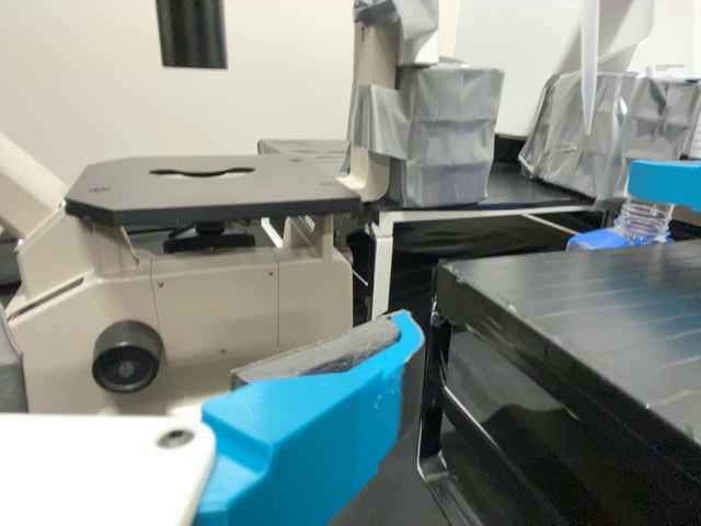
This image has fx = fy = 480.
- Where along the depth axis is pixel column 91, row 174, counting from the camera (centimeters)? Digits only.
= 36.5
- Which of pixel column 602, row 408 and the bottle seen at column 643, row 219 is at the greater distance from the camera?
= bottle seen at column 643, row 219
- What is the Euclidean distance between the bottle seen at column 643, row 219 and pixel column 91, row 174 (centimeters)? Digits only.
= 42.2
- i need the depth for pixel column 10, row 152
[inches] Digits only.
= 12.8
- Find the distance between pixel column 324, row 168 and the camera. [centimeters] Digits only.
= 60.4
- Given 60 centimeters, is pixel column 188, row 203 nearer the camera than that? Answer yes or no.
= yes
